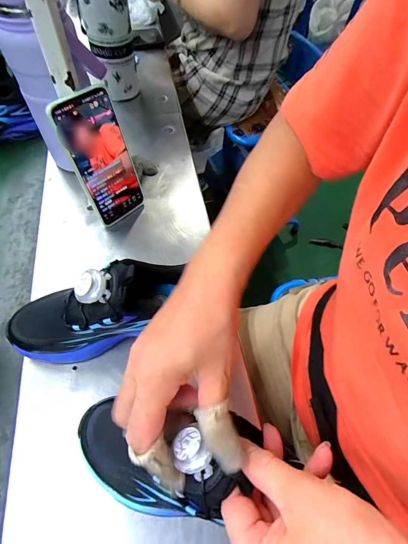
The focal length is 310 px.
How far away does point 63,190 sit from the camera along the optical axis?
48.8cm

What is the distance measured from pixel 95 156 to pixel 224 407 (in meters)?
0.33

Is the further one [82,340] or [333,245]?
[333,245]

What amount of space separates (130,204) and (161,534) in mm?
375

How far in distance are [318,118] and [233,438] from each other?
23.4 cm

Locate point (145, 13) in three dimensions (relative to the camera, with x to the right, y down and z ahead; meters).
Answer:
(-0.144, -0.636, 0.758)

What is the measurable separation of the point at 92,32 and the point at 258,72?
41.7 cm

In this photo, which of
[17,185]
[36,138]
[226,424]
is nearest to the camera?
[226,424]

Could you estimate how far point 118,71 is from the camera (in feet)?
1.84

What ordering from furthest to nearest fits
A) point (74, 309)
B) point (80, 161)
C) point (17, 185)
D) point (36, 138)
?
point (36, 138) → point (17, 185) → point (80, 161) → point (74, 309)

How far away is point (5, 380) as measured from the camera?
0.35 metres

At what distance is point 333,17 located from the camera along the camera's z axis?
1996mm

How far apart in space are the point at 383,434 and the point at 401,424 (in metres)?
0.03

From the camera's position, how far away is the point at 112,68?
553 mm

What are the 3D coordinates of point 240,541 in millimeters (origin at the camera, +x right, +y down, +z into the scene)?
(20, 149, 173)

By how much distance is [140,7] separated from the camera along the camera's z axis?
76.1 cm

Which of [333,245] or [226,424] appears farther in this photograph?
[333,245]

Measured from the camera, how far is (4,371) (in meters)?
0.35

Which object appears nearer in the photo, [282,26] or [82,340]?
[82,340]

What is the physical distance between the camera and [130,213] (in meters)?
0.45

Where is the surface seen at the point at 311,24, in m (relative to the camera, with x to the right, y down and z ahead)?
(0.682, -1.565, 1.939)

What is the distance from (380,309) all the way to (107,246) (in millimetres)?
344

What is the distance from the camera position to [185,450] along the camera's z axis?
20.7 centimetres
